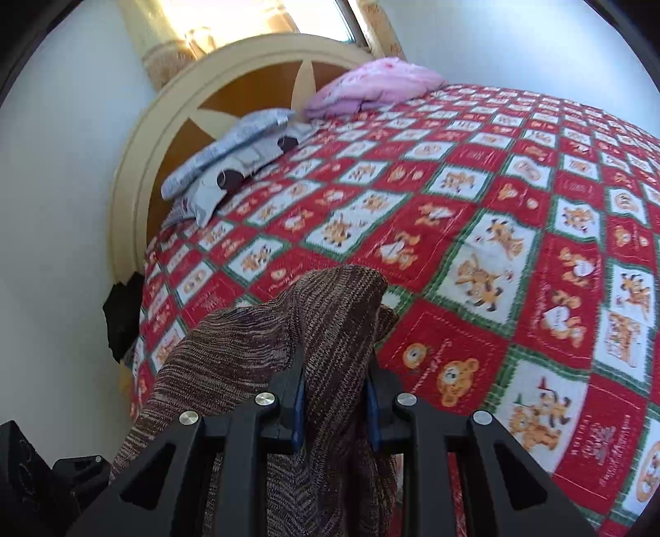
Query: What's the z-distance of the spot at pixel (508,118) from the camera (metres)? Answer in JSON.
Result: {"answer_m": 0.417}
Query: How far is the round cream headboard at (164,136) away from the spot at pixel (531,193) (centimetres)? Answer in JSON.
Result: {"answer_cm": 110.3}
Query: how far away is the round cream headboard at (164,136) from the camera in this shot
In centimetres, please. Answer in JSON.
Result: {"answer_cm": 68.7}
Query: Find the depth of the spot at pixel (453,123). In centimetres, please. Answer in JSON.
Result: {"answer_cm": 47.1}
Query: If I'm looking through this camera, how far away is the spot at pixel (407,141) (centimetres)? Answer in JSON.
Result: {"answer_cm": 46.5}
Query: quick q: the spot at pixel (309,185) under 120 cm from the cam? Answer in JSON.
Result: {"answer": true}
